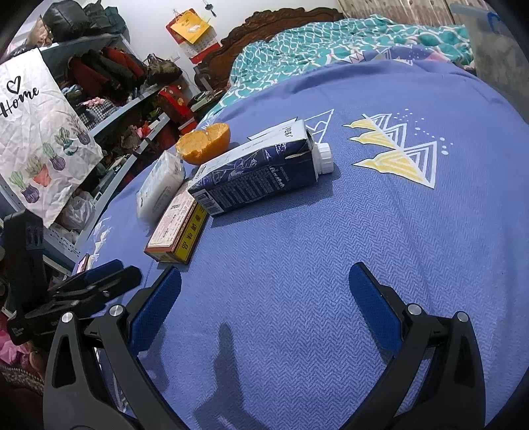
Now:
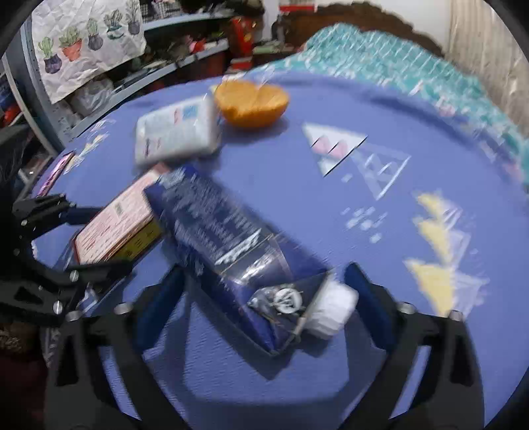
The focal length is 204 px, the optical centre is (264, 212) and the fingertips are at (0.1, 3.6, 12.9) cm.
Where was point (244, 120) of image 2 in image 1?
[204, 156]
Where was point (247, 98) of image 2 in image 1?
[200, 142]
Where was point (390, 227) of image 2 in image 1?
[334, 153]
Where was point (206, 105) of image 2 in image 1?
[168, 157]
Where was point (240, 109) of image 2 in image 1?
[198, 150]
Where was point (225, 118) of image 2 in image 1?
[191, 162]
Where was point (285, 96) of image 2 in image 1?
[226, 124]
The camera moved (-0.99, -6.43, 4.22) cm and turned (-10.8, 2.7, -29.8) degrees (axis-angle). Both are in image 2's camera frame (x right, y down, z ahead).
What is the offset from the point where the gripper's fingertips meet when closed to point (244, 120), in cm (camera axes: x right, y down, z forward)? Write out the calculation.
In image 1: (204, 156)
Lens distortion: small
With the camera's turn undone = (204, 156) rotated by (10.8, -2.7, 29.8) degrees = (238, 84)
Parallax in y = 84 − 120 = -36 px
Pixels from centre = 84 − 212 = -128 px
Depth = (focal length × move down − pixels from centre × move ahead) ÷ parallax = (204 × (-6.43) − (-128) × 4.22) ÷ (-36) = (-1311.72 − (-540.16)) ÷ (-36) = -771.56 ÷ (-36) = 21.4 cm
Right of the camera ≈ -2.2 cm
Down from the camera ≈ -10.4 cm
Offset = (right, down, depth) − fingertips = (-2.2, -10.4, 21.4) − (0.1, 3.6, 12.9) = (-2.3, -14.0, 8.5) cm
Between the fingers? no
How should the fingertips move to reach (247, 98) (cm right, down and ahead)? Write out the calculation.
In image 1: (200, 142)
Lens distortion: too large to triangulate
Estimated depth ≈ 22.1 cm
Right of the camera ≈ -2.0 cm
Down from the camera ≈ -13.9 cm
Offset = (right, down, depth) − fingertips = (-2.0, -13.9, 22.1) − (0.1, 3.6, 12.9) = (-2.1, -17.5, 9.2) cm
Between the fingers? no
